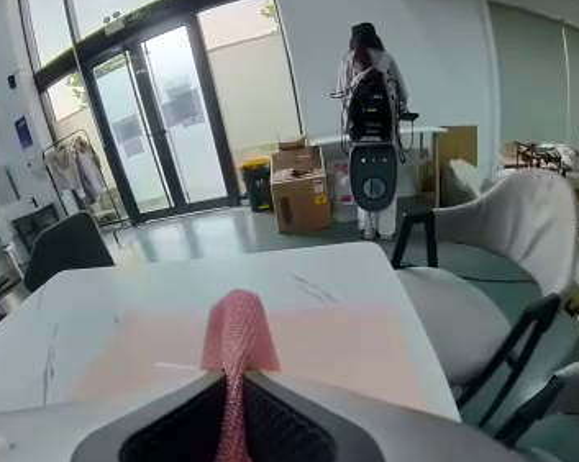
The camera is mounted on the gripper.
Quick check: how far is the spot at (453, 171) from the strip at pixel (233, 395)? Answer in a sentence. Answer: The distance of the spot at (453, 171) from the strip at pixel (233, 395) is about 274 cm.
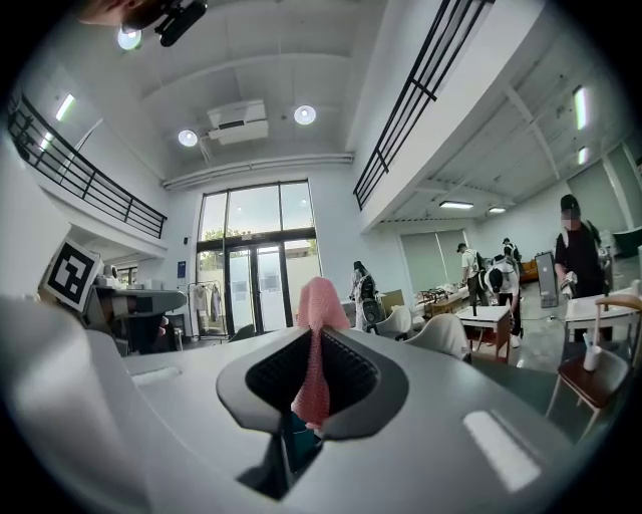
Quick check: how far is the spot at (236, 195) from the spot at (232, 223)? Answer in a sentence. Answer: The distance of the spot at (236, 195) from the spot at (232, 223) is about 94 cm.
